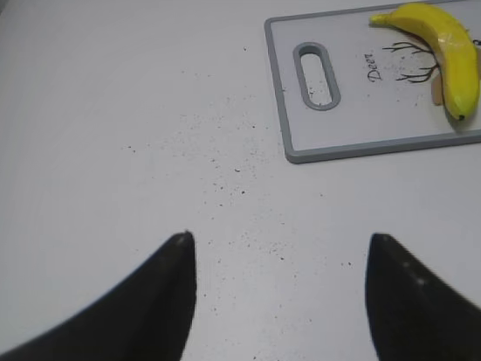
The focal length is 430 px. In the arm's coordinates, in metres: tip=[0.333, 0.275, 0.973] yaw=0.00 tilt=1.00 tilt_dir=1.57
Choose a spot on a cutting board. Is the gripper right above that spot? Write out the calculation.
Cutting board: at (292, 154)
Spot straight below the gripper: below the picture
Error right in the picture ~ 0.015 m
Error up in the picture ~ 0.198 m
Picture right, in the arm's axes = (cos(yaw), sin(yaw)) = (cos(0.00), sin(0.00)) = (1.000, 0.000)
Picture up, in the arm's axes = (-sin(yaw), cos(yaw)) = (0.000, 1.000)
Move = error right * picture right + error up * picture up = 0.015 * (1.000, 0.000) + 0.198 * (0.000, 1.000) = (0.015, 0.198) m
Target = tip + move = (0.333, 0.275) + (0.015, 0.198) = (0.348, 0.473) m
Length of the move = sqrt(0.015**2 + 0.198**2) = 0.199 m
Lined up (within 0.02 m)? 0.199 >= 0.02, so no
